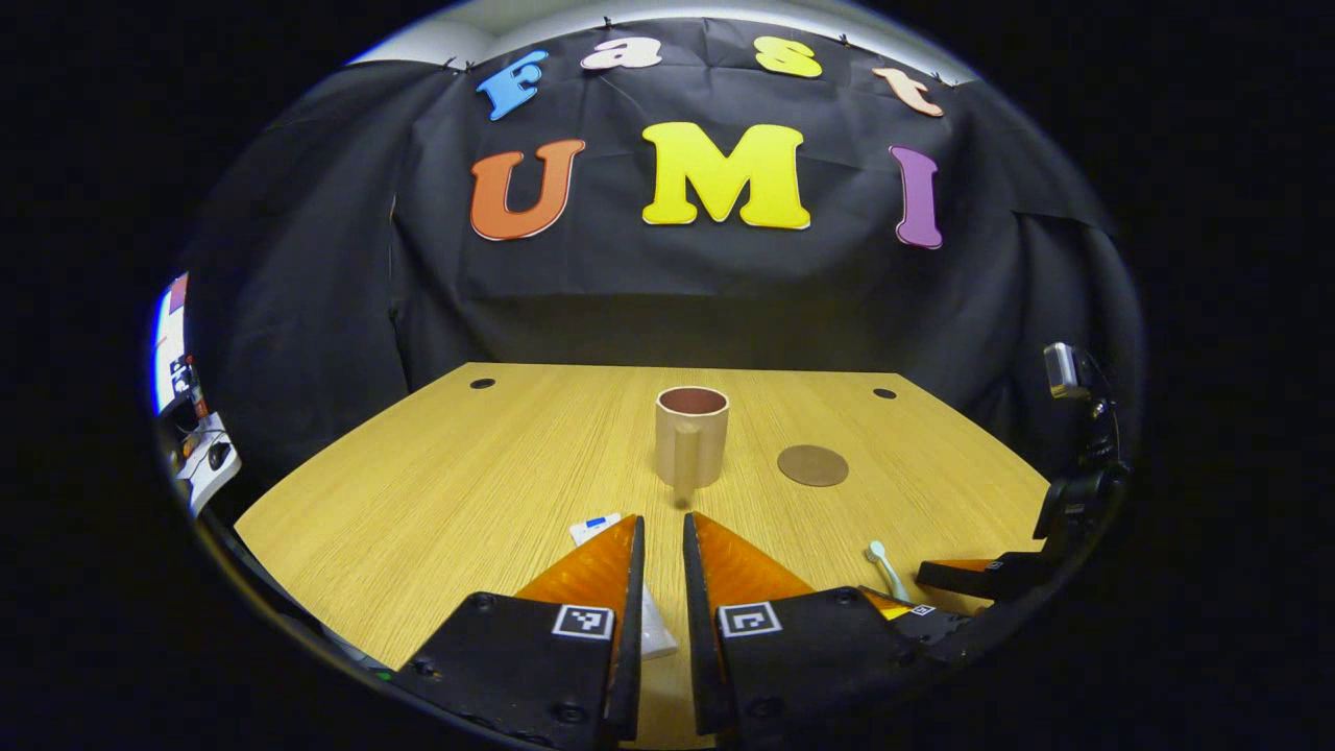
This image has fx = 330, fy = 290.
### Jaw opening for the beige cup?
about 6.3 cm

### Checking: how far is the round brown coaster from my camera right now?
about 33.9 cm

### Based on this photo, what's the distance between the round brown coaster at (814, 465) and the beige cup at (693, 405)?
about 16.1 cm

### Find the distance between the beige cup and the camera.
about 34.4 cm

